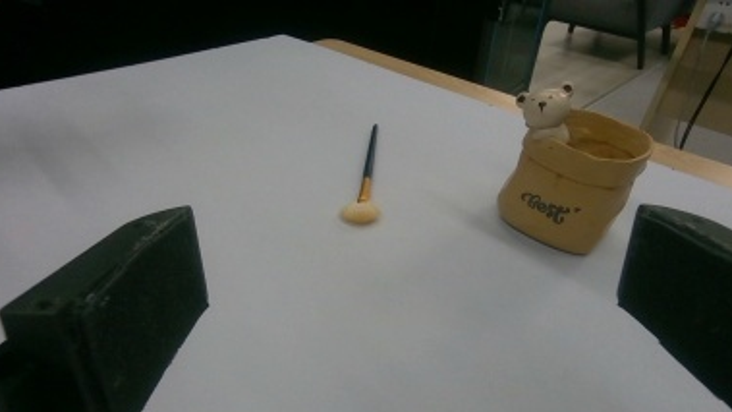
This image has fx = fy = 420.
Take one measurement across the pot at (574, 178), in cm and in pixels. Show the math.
True size ≈ 9.7 cm
Opposite edges: (525, 234), (589, 113)
Size in pixels = sqrt((589 - 525)^2 + (234 - 113)^2) = 137 px
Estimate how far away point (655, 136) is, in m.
1.459
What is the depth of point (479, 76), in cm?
160.9
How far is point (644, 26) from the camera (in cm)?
296.5
